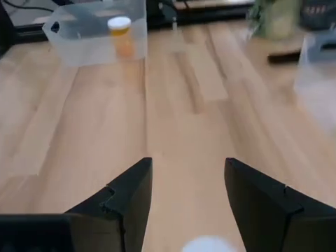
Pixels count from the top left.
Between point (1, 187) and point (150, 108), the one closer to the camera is point (1, 187).
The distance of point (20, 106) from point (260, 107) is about 397 millimetres.
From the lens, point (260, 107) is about 345 millimetres away.
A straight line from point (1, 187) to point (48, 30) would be 298 millimetres long.
